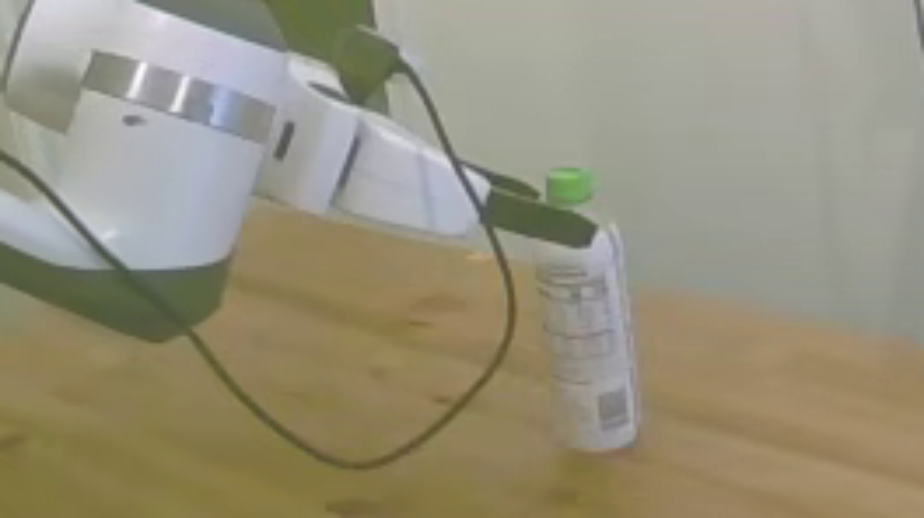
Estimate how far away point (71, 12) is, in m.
0.715
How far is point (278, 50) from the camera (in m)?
0.683
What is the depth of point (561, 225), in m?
0.825
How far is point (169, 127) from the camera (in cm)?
65.0
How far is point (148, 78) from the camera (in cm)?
65.3
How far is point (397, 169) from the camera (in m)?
0.735
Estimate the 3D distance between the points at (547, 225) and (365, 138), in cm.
14.2
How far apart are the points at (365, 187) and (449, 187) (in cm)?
4.5
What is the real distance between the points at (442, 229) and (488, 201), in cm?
5.7
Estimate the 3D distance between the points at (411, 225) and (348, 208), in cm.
3.5
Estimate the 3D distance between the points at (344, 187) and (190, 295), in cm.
11.7
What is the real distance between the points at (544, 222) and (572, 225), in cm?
2.1
